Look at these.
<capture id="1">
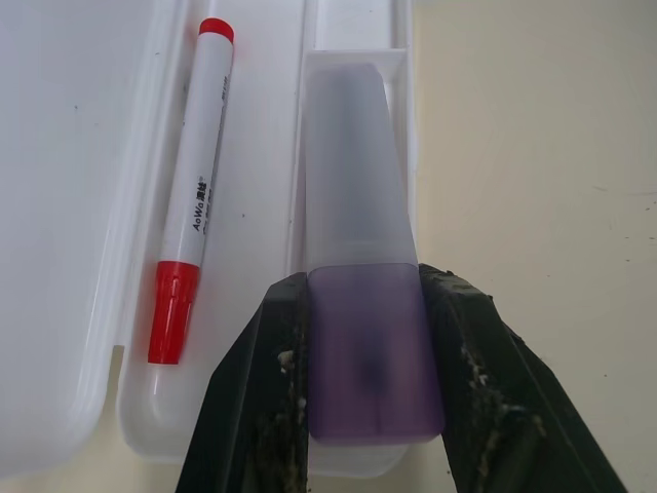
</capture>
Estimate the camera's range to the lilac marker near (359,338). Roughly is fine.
That's 8 cm.
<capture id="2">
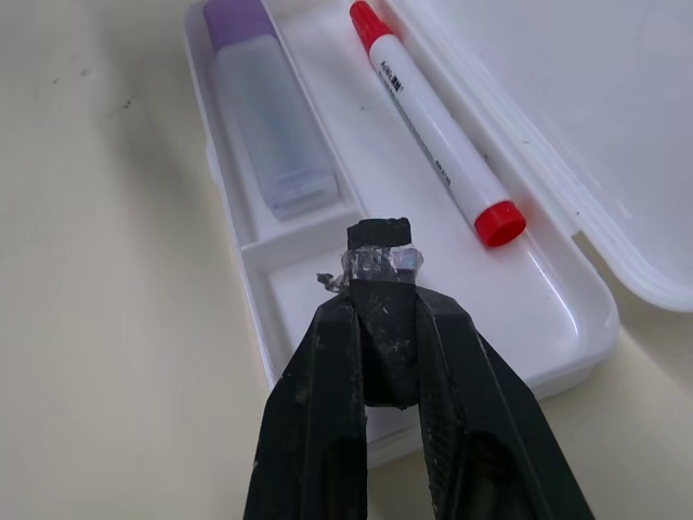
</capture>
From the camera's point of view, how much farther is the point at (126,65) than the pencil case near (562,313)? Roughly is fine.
My estimate is 9 cm.
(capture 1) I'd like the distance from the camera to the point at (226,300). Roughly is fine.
14 cm, roughly.
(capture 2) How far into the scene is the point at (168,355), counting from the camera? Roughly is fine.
Its depth is about 14 cm.
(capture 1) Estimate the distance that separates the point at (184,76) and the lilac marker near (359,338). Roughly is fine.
Best guess: 14 cm.
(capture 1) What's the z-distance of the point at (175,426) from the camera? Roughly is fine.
Close to 13 cm.
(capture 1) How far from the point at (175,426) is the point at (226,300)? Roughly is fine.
Looks like 4 cm.
